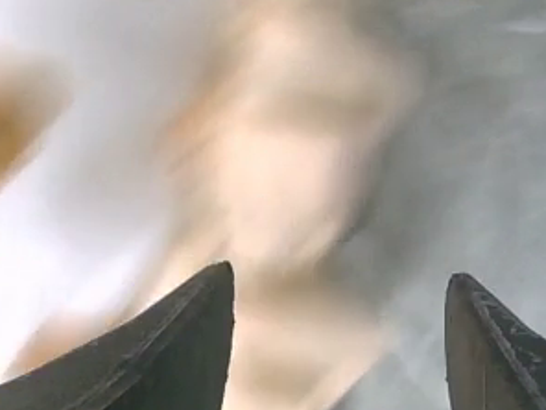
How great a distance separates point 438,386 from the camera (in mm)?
327

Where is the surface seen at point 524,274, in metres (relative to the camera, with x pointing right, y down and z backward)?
(0.113, 0.031, -0.312)

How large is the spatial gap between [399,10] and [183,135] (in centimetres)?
13.3

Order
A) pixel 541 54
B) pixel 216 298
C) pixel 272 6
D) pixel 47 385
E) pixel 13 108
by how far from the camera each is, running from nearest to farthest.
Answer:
1. pixel 47 385
2. pixel 216 298
3. pixel 13 108
4. pixel 272 6
5. pixel 541 54

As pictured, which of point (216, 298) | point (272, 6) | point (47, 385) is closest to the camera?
point (47, 385)

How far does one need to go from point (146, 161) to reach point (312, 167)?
49mm

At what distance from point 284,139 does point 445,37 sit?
127 millimetres

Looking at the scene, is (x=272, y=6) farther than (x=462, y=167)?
No

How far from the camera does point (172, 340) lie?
0.351 feet

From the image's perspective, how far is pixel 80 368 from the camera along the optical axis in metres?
0.096

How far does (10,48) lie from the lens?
0.188 m

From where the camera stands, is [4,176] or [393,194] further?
[393,194]

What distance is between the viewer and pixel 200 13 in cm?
21.6

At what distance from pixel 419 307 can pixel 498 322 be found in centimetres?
21.9

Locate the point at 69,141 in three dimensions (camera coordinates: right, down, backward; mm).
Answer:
(-54, -17, -201)

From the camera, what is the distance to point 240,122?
0.225 metres

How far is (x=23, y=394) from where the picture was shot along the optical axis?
8.7 centimetres

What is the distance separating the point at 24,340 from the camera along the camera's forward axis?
208 mm

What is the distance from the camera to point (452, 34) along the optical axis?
1.010 feet

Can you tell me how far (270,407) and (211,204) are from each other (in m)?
0.069

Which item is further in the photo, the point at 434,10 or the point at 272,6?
the point at 434,10

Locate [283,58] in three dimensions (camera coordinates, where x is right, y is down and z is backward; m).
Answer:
(0.004, -0.044, -0.218)
